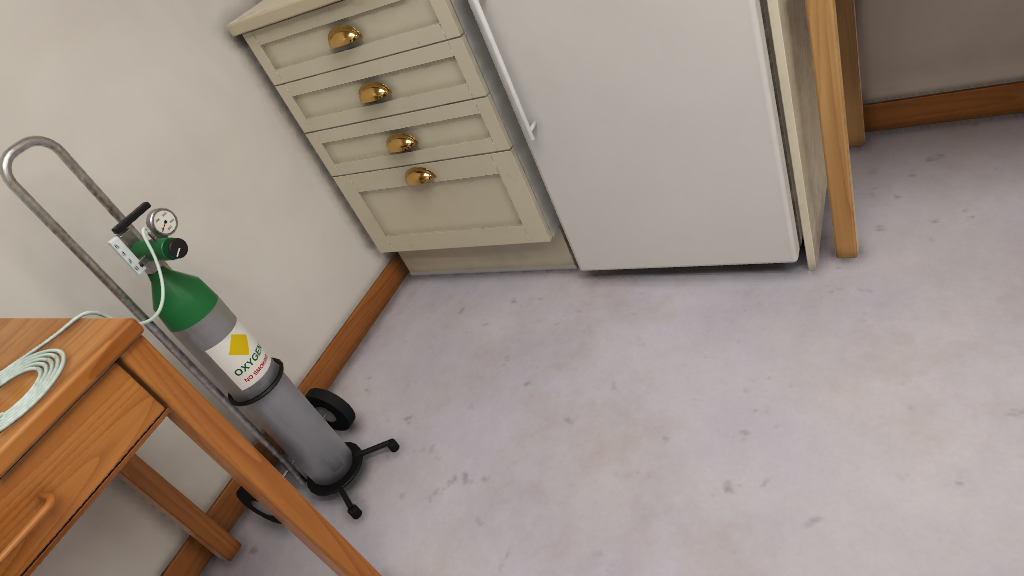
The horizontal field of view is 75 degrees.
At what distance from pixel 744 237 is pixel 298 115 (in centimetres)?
118.5

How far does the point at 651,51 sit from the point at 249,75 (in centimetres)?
103.8

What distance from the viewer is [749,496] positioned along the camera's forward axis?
1.20 metres

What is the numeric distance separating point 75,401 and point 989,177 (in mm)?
1852

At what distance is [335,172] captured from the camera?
74.91 inches

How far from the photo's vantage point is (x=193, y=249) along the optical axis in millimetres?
1584

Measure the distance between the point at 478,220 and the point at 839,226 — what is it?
88.8cm

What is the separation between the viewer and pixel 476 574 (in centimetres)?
129.5

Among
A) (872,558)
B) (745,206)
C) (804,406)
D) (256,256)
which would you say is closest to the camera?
(872,558)

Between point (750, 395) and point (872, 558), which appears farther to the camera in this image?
point (750, 395)

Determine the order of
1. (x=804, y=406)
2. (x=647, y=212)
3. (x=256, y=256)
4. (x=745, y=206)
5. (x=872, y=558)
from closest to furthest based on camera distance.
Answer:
(x=872, y=558), (x=804, y=406), (x=745, y=206), (x=647, y=212), (x=256, y=256)

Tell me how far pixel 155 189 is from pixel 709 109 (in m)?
1.22

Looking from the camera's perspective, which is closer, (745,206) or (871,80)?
(745,206)

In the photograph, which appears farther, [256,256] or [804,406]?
[256,256]

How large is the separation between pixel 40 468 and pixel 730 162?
1.29 m

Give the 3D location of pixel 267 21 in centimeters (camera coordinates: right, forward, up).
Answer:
(-57.8, 158.9, 63.0)

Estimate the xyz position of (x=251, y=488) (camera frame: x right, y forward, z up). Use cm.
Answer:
(-42.2, 109.0, -32.5)

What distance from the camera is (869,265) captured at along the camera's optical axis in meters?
1.50

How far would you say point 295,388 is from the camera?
1.48m

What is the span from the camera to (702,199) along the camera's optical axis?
1.51 metres

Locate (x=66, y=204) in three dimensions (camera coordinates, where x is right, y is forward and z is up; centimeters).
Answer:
(-89.4, 135.0, 16.8)

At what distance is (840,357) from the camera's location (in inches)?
53.14

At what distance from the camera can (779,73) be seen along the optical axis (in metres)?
1.27
